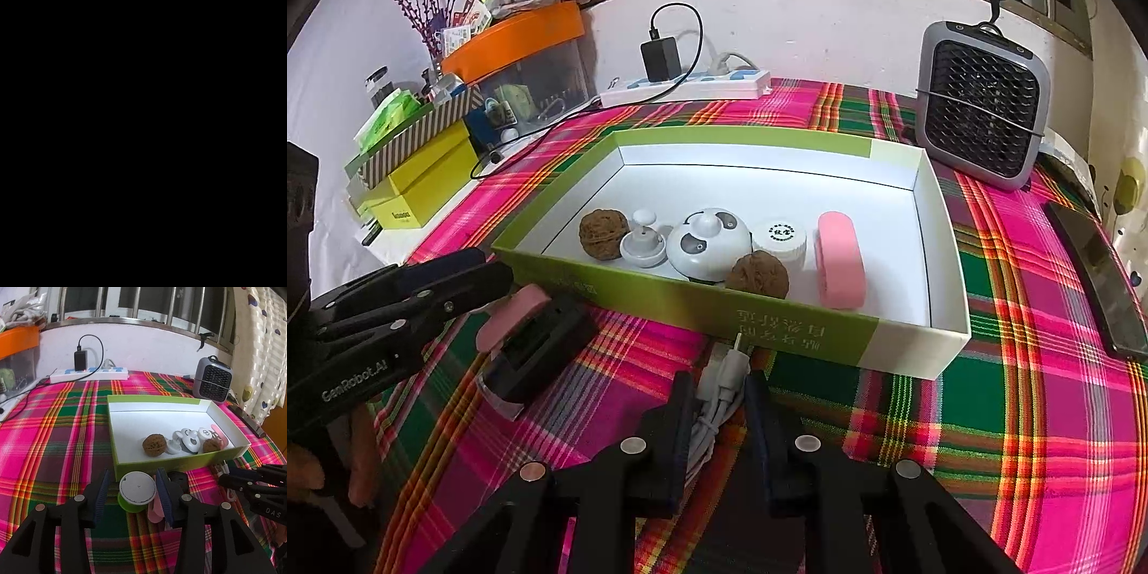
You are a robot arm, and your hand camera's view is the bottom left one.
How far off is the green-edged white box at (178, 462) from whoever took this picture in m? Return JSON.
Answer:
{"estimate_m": 0.15}
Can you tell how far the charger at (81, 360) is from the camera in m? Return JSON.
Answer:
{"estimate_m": 0.35}
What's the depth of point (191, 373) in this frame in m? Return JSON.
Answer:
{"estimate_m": 0.57}
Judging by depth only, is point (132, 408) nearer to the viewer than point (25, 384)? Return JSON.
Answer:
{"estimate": true}
